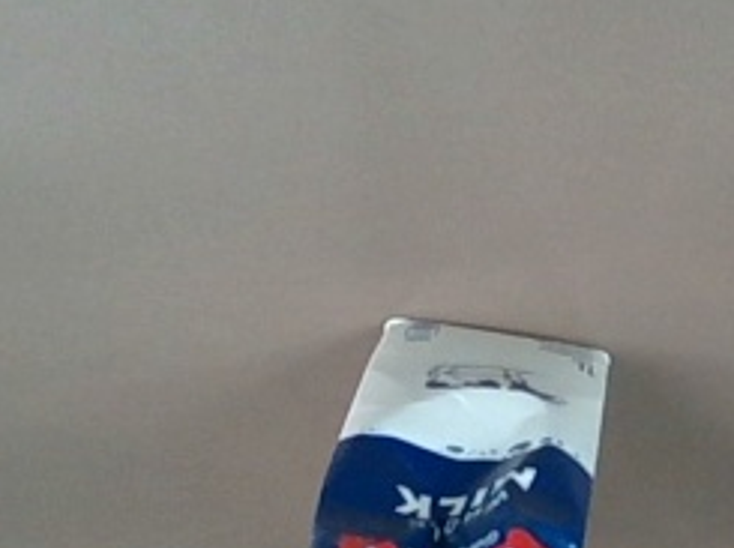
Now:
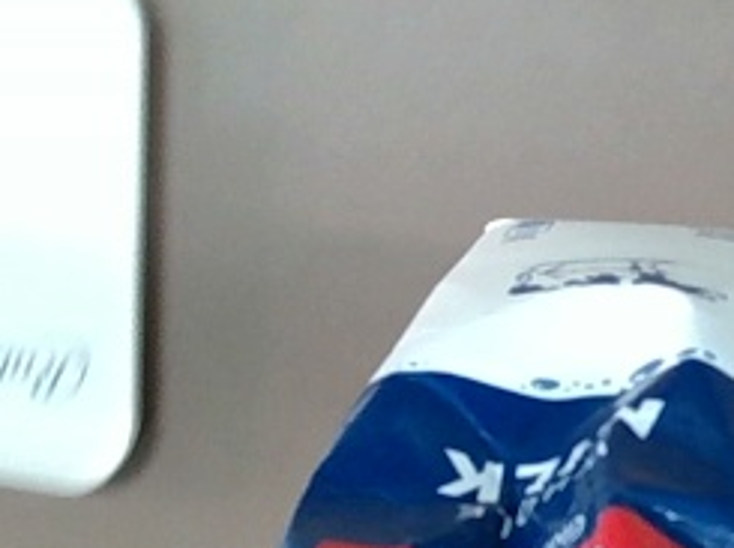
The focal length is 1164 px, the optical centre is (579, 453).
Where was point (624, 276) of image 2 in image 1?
moved
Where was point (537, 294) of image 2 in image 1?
moved
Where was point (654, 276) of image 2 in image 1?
moved
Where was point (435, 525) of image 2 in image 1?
moved
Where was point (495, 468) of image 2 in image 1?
moved
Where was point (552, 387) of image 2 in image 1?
moved
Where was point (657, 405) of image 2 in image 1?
moved
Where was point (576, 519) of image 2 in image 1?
moved
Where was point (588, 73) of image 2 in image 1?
out of view
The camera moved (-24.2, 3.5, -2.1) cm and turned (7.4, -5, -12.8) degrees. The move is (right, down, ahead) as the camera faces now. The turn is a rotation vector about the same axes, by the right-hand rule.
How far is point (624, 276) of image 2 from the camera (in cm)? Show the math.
Same point in image 1: it moved, so can't triangulate
Depth by eye ≈ 20.8 cm
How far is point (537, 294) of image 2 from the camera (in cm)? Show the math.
Same point in image 1: it moved, so can't triangulate
Depth by eye ≈ 19.9 cm
